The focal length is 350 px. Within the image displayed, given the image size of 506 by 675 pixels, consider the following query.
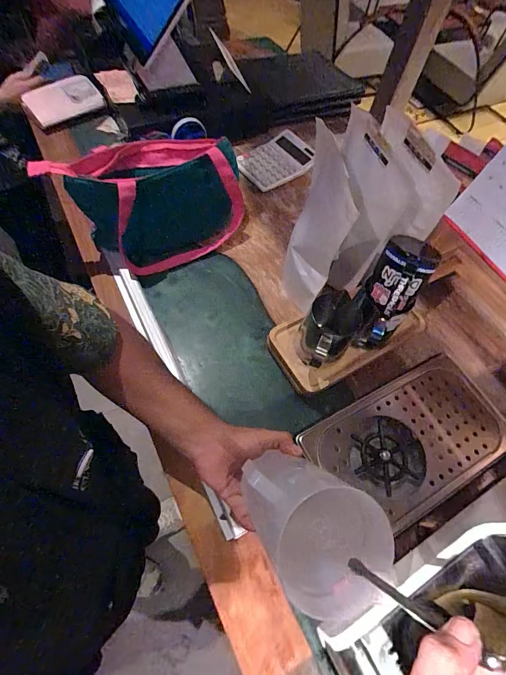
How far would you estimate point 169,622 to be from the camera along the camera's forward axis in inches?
44.17

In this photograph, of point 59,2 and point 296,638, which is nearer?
point 296,638

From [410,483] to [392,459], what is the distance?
0.127ft

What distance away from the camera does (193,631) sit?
111.5 cm

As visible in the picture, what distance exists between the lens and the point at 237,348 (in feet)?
2.095

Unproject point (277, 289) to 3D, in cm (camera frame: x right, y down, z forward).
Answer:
(4.9, -9.5, 70.0)

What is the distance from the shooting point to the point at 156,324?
0.633 m

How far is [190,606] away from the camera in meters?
1.140

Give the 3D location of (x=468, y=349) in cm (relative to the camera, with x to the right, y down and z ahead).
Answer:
(41.3, 2.2, 67.3)

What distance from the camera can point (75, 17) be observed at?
0.873m

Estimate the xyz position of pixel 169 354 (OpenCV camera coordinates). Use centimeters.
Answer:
(-14.7, 2.9, 61.4)

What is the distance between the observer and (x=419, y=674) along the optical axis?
0.201 metres

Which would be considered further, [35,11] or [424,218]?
[35,11]

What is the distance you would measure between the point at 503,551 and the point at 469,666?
0.753ft

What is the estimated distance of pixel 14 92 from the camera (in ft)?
2.840

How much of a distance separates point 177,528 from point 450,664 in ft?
3.887

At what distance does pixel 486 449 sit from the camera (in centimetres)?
53.5

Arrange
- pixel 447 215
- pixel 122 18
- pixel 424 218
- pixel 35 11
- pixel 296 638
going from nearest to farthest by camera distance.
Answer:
pixel 296 638
pixel 447 215
pixel 424 218
pixel 122 18
pixel 35 11

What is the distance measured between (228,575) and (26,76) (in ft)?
3.727

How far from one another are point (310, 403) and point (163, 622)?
1041mm

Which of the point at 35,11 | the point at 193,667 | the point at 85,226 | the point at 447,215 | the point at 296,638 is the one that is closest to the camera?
the point at 296,638

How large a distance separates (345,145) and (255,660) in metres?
0.737

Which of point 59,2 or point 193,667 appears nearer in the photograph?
point 59,2
